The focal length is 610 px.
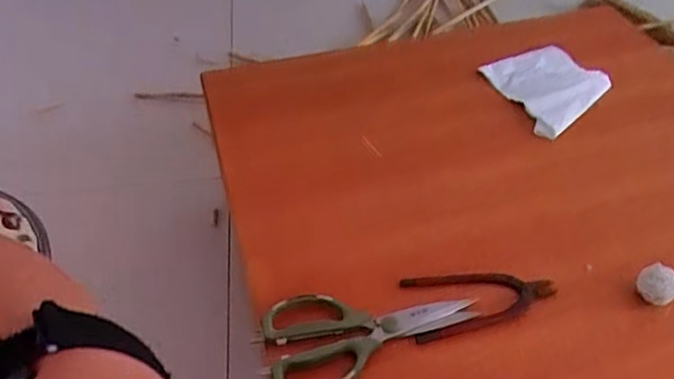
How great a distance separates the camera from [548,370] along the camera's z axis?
1.780 feet

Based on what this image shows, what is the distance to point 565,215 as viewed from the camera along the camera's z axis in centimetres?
66.5

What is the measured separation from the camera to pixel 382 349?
55.3 cm

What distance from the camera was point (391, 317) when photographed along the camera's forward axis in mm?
569

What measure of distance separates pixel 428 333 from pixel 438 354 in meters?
0.024

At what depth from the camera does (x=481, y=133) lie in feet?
2.520

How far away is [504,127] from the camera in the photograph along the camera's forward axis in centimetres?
77.8

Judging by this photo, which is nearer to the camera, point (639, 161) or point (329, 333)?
point (329, 333)

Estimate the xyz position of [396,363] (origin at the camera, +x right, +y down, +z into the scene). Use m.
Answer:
(0.053, 0.155, 0.543)

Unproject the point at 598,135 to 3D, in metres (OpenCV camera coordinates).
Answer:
(0.330, -0.068, 0.762)

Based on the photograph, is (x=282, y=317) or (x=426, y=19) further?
(x=426, y=19)

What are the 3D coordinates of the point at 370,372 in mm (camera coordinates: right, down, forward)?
(29, 160, 536)

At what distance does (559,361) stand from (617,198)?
22.9 centimetres

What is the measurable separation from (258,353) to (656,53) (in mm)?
702

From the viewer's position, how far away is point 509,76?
2.778 feet

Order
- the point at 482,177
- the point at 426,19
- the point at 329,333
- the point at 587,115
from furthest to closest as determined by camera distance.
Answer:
the point at 426,19 → the point at 587,115 → the point at 482,177 → the point at 329,333

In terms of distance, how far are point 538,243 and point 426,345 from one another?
0.173m

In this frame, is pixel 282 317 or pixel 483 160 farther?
pixel 483 160

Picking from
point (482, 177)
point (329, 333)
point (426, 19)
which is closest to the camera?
point (329, 333)

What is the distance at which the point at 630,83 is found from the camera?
2.725 ft

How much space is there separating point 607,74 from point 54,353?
83.8 cm

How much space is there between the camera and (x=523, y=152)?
2.443 ft

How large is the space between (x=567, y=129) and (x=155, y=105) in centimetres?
72.7
